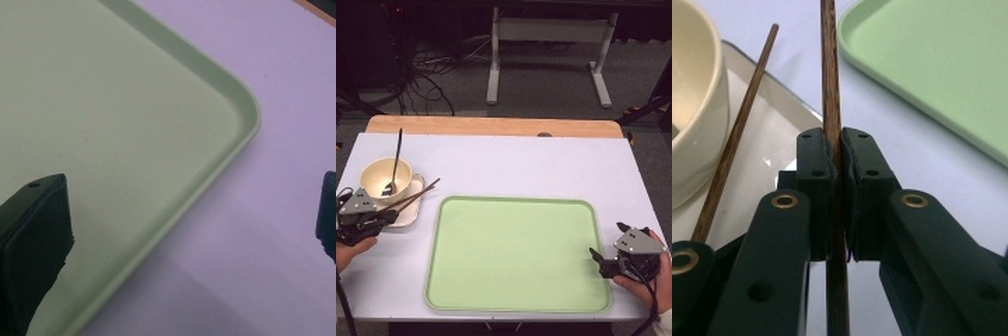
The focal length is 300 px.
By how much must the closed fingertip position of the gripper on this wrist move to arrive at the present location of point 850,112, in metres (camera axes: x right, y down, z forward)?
(0.011, -0.030, 0.084)

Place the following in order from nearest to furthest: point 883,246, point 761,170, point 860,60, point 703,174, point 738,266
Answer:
point 738,266 → point 883,246 → point 703,174 → point 761,170 → point 860,60

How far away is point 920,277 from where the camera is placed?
2.45 inches

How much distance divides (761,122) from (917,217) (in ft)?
0.46

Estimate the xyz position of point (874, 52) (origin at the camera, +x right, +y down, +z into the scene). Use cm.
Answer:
(2.3, -7.9, 21.1)

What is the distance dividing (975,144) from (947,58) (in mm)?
69

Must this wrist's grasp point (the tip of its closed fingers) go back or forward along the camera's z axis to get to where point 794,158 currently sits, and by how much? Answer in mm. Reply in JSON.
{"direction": "forward", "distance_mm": 67}

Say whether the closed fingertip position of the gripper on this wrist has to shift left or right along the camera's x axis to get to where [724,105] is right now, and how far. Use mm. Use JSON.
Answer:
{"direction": "left", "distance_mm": 47}

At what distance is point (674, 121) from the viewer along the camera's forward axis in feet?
0.59

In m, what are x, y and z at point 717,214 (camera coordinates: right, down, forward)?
(-0.066, 0.025, 0.159)

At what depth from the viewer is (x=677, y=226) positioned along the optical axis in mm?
156

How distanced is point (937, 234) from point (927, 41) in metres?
0.18

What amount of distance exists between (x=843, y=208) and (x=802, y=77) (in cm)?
13.2

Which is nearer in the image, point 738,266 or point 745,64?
point 738,266

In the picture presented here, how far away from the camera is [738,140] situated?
0.17m

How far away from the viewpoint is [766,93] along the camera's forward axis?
19.0 cm

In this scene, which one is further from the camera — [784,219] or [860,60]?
[860,60]

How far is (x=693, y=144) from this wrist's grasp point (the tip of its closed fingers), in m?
0.05

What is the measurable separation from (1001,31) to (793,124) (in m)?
0.16

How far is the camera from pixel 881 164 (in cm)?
8.8

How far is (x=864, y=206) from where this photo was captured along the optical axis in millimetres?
83

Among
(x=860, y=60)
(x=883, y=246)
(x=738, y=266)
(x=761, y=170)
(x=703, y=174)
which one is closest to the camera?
(x=738, y=266)

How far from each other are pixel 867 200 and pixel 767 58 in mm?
148

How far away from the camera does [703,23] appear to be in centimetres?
13.1

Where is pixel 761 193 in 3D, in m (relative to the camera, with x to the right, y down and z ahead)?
(-0.044, 0.014, 0.165)

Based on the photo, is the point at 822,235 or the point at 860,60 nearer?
the point at 822,235

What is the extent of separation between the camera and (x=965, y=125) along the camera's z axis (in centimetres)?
17.4
